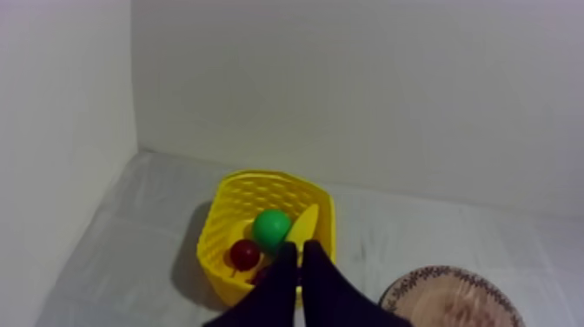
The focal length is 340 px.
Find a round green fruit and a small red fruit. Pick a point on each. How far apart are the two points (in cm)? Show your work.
Round green fruit: pixel (272, 228), depth: about 55.8 cm
Small red fruit: pixel (244, 254), depth: about 52.1 cm
Difference in the image plane: about 5.6 cm
Depth difference = 55.8 - 52.1 = 3.7 cm
Straight-line distance = sqrt(difference in the image plane^2 + depth difference^2) = sqrt(5.6^2 + 3.7^2) = 6.7 cm
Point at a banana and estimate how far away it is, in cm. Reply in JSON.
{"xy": [304, 228], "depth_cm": 54.5}
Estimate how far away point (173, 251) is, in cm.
55.4
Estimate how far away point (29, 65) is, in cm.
32.1
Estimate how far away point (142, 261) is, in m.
0.524
